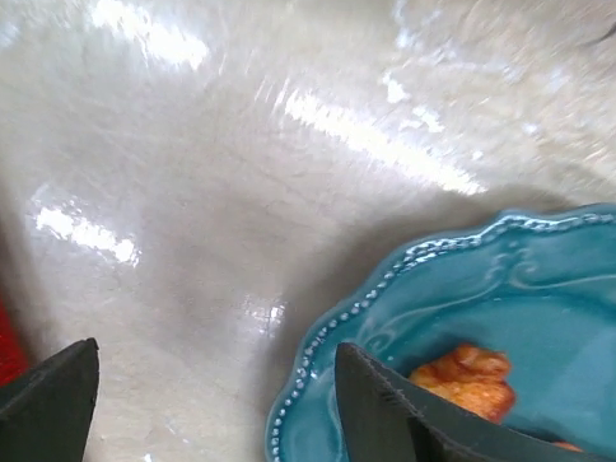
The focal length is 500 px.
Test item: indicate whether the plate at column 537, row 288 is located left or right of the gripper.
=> right
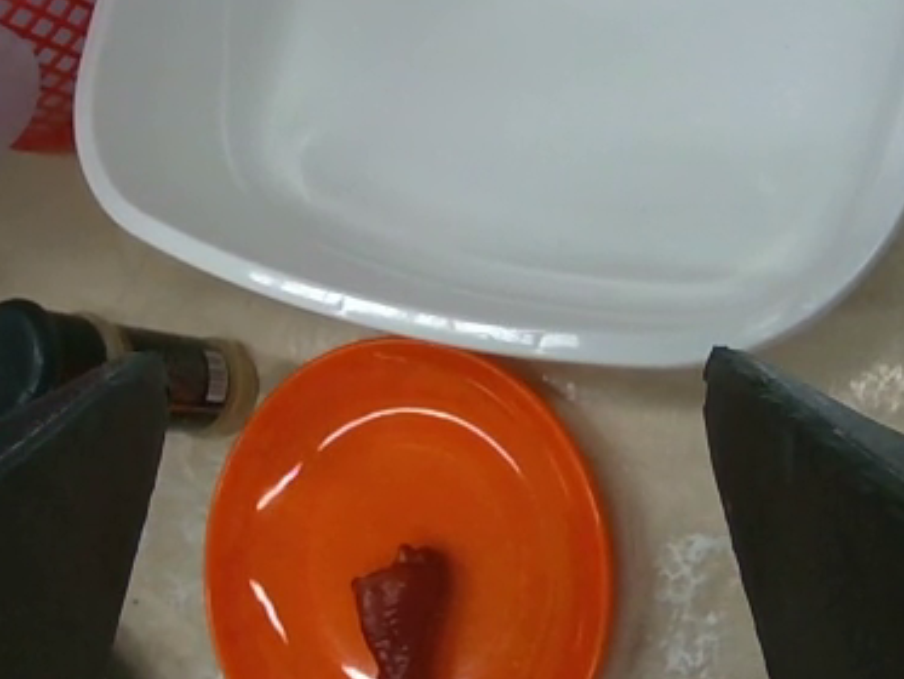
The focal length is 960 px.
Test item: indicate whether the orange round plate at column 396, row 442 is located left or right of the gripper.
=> left
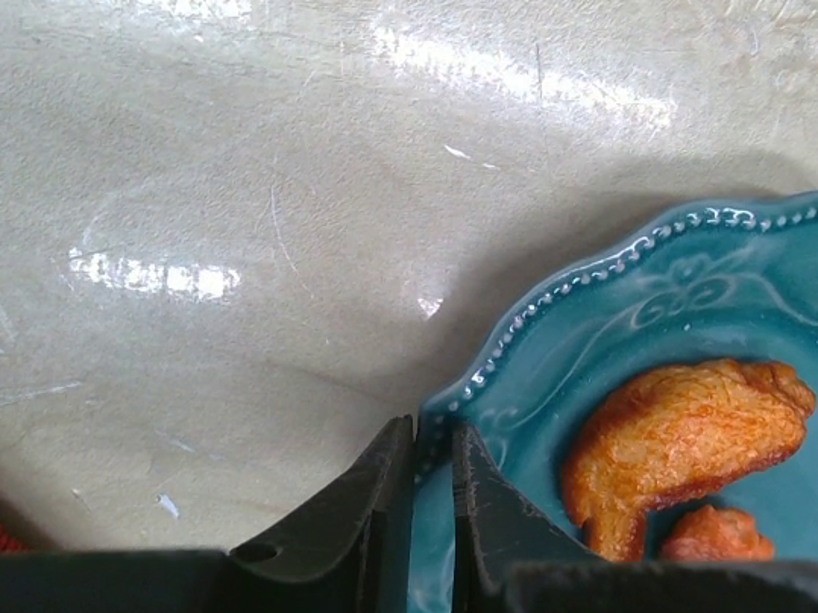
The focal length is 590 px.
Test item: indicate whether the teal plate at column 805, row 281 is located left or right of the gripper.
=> right
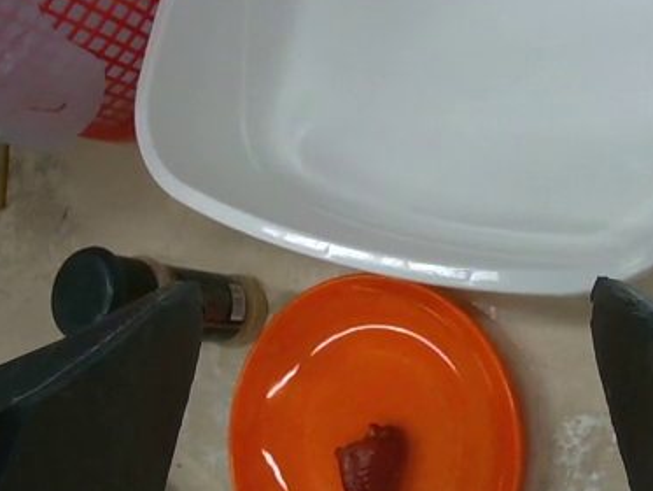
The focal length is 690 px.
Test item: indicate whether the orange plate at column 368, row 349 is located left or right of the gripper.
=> left
